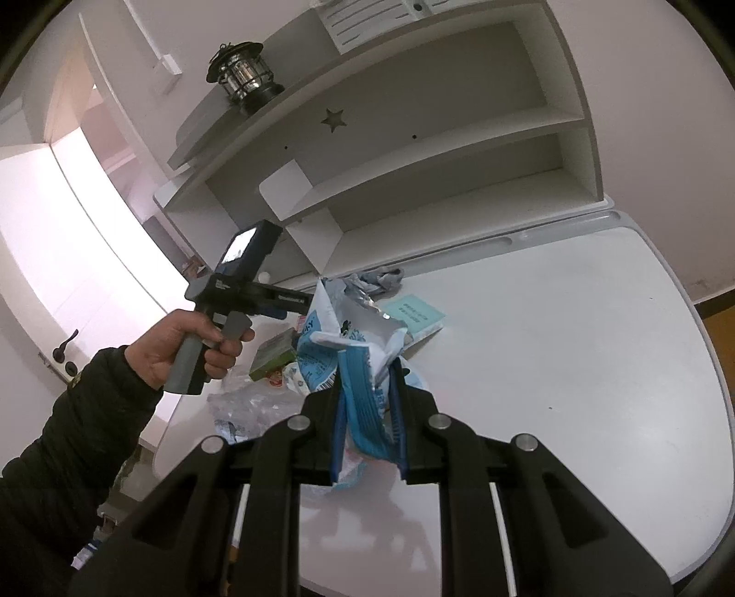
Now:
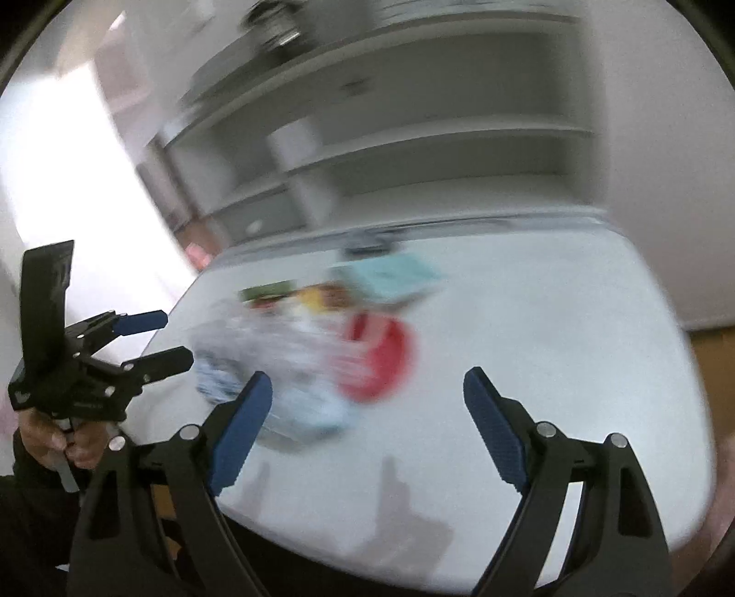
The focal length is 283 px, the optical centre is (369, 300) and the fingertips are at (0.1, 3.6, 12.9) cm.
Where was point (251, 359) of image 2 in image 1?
[260, 429]
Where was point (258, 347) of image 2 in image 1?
[265, 420]
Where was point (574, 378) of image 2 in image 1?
[591, 414]
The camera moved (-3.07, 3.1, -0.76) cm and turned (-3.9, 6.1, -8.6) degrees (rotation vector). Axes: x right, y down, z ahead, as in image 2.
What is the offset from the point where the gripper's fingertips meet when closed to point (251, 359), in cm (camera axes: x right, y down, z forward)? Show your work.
In image 1: (260, 429)
Lens distortion: too large to triangulate
Depth by eye ≈ 20.2 cm
Right of the camera ≈ -9.1 cm
Down from the camera ≈ 4.5 cm
From the fingertips = (right, down, depth) − fingertips = (-9.1, 4.5, 20.2) − (0.1, 3.6, 12.9) = (-9.2, 0.9, 7.3) cm
Between the fingers? no
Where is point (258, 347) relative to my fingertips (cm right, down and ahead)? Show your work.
In image 1: (265, 420)
Lens distortion: too large to triangulate
Depth by eye ≈ 20.3 cm
Right of the camera ≈ -8.5 cm
Down from the camera ≈ 3.6 cm
From the fingertips = (right, down, depth) − fingertips = (-8.5, 3.6, 20.3) − (0.1, 3.6, 12.9) = (-8.6, 0.0, 7.4) cm
Between the fingers? no
